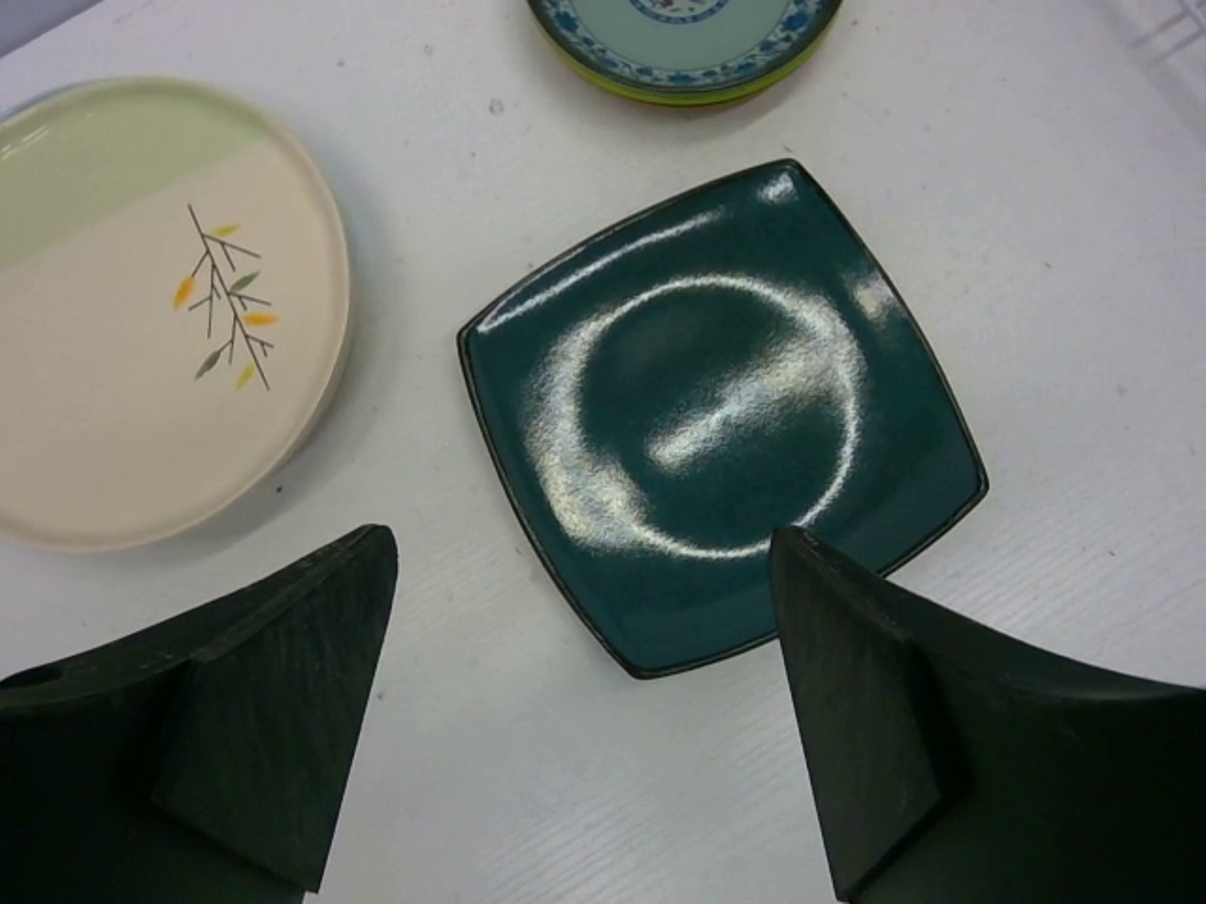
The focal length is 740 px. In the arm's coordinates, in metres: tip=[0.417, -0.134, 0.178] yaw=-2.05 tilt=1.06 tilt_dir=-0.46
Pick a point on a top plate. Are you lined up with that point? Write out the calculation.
Top plate: at (664, 51)
Going straight down, the gripper lands at: (613, 565)
Gap right in the picture ≈ 0.026 m
Gap up in the picture ≈ 0.230 m
Picture right, in the arm's axes = (cos(yaw), sin(yaw)) = (cos(-2.05), sin(-2.05)) = (-0.461, -0.887)
Picture up, in the arm's axes = (-sin(yaw), cos(yaw)) = (0.887, -0.461)
Move = gap right * picture right + gap up * picture up = 0.026 * (-0.461, -0.887) + 0.230 * (0.887, -0.461) = (0.192, -0.129) m
Goal = tip + move = (0.417, -0.134) + (0.192, -0.129) = (0.609, -0.263) m
Distance to move = sqrt(0.192^2 + (-0.129)^2) = 0.231 m
Lined up (within 0.02 m)? 0.231 >= 0.02, so no
